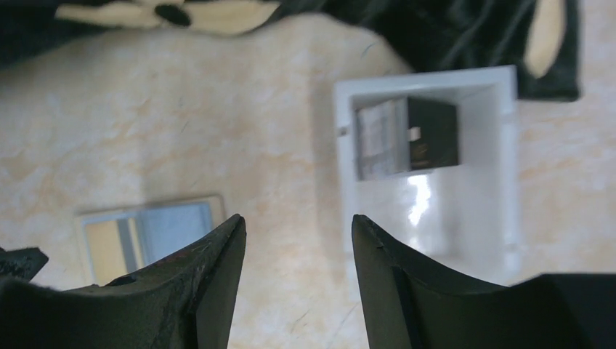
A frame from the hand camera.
Operator: Which one is more distant from the lens: point column 561, row 154 or point column 361, row 103?
Robot: I'd go with point column 561, row 154.
Operator: What is the Euclidean distance between point column 207, row 214 and point column 126, row 126? No need to be exact.
Robot: roughly 120 mm
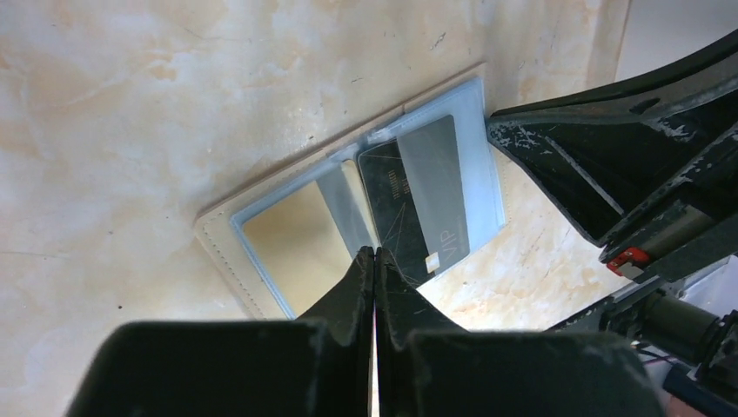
Operator: Which one is more distant from the lens: point column 647, row 250 or point column 471, row 320?
Robot: I'd go with point column 471, row 320.
Operator: What is the Euclidean distance between point column 490, row 262 and point column 110, row 275? No need to be exact.
Robot: roughly 211 mm
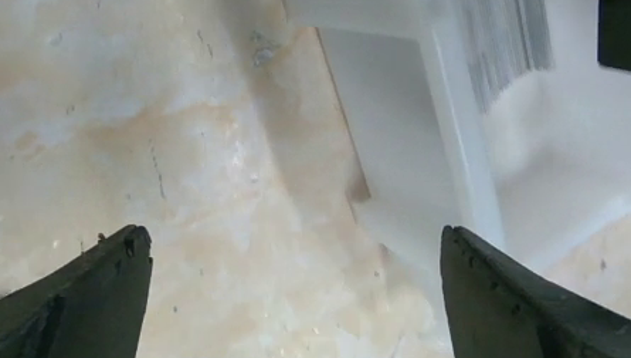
Operator: Which one is more distant from the lens: point column 102, row 97 or point column 332, row 279?
Robot: I'd go with point column 332, row 279.
Operator: What is the Euclidean distance between point column 84, row 182 and point column 244, row 256? No need to be exact.
Robot: roughly 68 mm
